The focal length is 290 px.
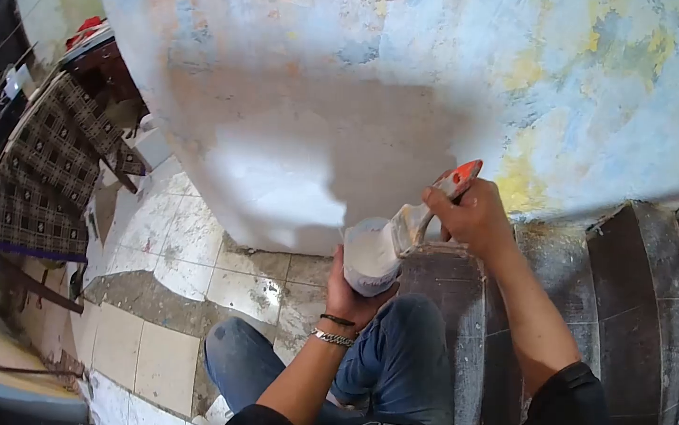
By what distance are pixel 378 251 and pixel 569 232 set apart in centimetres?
58.2

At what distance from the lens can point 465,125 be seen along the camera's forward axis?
427 mm

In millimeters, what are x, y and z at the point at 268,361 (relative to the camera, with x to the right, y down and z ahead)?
(-141, 272, 486)

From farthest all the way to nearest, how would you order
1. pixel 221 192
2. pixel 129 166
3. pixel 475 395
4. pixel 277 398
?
1. pixel 129 166
2. pixel 221 192
3. pixel 475 395
4. pixel 277 398

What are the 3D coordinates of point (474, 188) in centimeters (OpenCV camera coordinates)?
(14.2, -2.7, 28.6)

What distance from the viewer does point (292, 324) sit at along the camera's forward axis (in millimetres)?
937

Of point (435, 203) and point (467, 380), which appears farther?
point (467, 380)

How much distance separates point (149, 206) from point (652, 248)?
1.88 meters

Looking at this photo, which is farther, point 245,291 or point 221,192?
point 245,291

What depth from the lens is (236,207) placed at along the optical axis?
2.747 feet

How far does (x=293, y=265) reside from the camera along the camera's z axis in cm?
105.2

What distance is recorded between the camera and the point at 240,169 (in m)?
0.66

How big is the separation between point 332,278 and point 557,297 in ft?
1.72

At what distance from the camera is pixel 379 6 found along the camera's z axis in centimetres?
29.5

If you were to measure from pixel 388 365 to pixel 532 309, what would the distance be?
333 millimetres

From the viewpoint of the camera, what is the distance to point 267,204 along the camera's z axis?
794mm

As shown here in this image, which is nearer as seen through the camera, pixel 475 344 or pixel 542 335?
pixel 542 335

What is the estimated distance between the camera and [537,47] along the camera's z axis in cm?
27.9

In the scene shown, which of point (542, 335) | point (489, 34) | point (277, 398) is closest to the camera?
point (542, 335)

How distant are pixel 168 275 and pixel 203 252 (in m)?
0.19

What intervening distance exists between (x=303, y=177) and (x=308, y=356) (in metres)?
0.39

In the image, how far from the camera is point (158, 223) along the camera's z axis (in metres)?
1.18

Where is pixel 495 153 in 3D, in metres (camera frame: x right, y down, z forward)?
(0.275, -0.112, 0.464)
